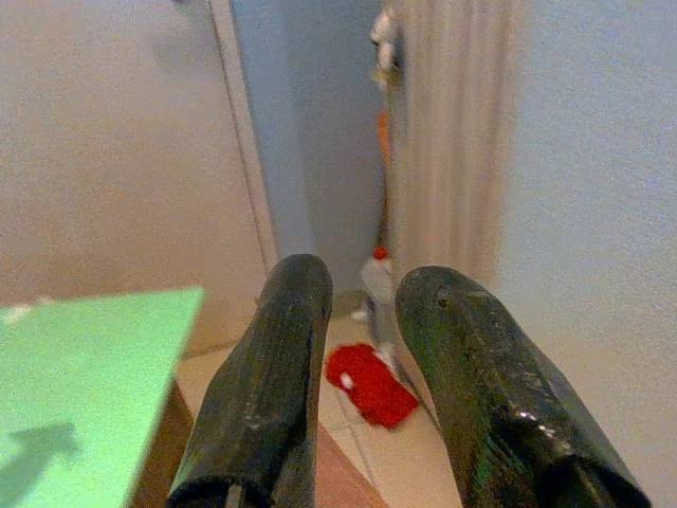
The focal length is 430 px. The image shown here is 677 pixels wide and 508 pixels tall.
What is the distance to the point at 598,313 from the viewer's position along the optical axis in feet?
1.39

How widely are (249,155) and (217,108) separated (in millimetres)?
117

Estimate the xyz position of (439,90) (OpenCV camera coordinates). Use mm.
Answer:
(139, -218, 581)

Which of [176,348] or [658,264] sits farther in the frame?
[176,348]

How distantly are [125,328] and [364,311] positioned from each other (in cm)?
73.0

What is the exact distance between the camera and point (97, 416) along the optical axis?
0.37 meters

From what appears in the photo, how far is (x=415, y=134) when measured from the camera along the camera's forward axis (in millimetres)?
680

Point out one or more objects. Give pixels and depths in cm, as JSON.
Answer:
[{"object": "white bottle", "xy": [378, 284], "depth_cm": 100.8}]

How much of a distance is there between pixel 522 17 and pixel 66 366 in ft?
1.90

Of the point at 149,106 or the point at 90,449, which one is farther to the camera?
the point at 149,106

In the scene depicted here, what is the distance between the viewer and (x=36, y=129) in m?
0.85

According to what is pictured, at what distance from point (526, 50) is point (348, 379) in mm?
779

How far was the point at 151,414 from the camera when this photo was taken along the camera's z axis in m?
0.37

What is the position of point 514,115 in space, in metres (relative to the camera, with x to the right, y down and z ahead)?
(0.192, -0.146, 0.463)

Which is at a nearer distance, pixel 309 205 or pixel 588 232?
pixel 588 232

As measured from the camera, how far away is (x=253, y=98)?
922 millimetres

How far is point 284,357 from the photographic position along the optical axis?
0.06m

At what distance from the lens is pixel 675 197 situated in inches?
12.91
